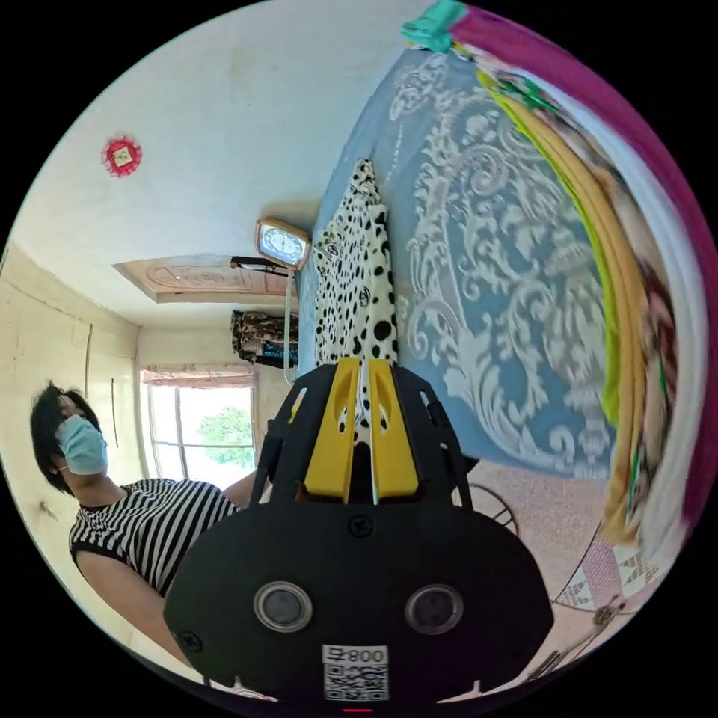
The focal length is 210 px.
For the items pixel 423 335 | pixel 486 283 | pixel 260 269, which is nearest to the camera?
pixel 486 283

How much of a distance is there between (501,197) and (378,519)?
21.2cm

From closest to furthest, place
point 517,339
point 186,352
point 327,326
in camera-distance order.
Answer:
point 517,339 < point 327,326 < point 186,352

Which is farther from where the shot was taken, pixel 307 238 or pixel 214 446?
pixel 214 446

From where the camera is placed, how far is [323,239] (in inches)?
23.83

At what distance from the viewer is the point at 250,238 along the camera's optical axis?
992mm

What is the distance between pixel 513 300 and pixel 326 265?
0.60m

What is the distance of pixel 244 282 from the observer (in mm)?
1636

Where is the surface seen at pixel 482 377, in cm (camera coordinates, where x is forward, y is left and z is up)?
(14.1, -9.3, -1.0)

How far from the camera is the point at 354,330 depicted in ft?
1.22

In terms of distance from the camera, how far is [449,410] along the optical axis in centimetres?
17.0

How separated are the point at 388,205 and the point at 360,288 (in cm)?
15.4

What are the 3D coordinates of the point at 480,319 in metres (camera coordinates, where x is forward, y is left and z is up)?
(0.143, -0.094, 0.034)

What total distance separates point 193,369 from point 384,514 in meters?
3.33

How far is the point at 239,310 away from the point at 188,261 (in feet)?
3.33

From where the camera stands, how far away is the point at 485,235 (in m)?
0.13

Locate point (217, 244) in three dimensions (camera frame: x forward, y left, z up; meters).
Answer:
(0.994, 0.868, 0.733)

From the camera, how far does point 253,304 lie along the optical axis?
2.00m

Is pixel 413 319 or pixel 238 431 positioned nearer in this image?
pixel 413 319

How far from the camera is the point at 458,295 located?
0.17 m

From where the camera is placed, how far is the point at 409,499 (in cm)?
5.9

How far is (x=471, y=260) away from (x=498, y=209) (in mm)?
50

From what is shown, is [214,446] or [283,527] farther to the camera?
[214,446]
